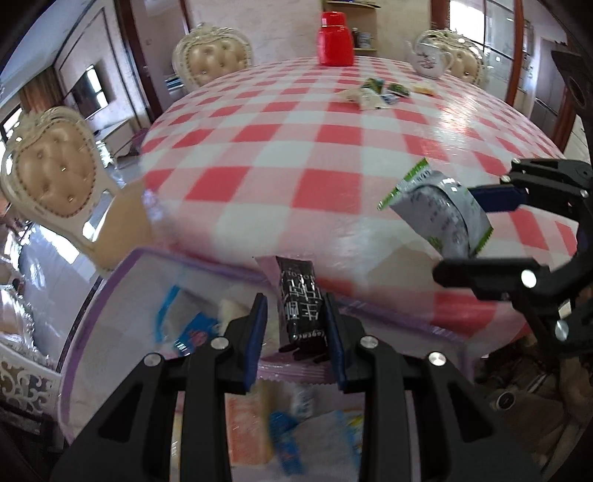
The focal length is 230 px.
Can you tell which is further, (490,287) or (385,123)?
(385,123)

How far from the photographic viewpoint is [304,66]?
67.1 cm

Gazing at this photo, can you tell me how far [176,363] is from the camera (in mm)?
70

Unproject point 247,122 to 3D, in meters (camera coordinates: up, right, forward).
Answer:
(0.189, -0.076, 0.315)

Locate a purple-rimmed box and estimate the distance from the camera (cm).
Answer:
(111, 282), 17.7 cm

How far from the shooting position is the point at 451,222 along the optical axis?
99mm

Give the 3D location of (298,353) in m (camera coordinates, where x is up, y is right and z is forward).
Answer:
(-0.050, 0.001, 0.095)

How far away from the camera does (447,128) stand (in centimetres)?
27.8

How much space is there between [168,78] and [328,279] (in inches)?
139.45

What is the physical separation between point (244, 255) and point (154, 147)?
0.318 meters

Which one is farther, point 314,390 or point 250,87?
point 250,87

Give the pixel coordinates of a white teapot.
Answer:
(430, 56)

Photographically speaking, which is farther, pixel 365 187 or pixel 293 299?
pixel 365 187

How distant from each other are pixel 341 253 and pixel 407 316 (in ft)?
0.203

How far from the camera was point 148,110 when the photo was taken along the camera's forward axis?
1.863 metres

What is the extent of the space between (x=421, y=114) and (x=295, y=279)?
38.2 centimetres

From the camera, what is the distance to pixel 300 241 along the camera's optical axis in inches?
6.43

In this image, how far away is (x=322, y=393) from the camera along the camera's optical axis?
17.7 centimetres

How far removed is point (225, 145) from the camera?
0.271m

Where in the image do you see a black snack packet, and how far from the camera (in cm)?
(298, 300), 10.8 cm

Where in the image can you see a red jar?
(334, 38)

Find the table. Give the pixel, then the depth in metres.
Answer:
(297, 148), 0.245 metres
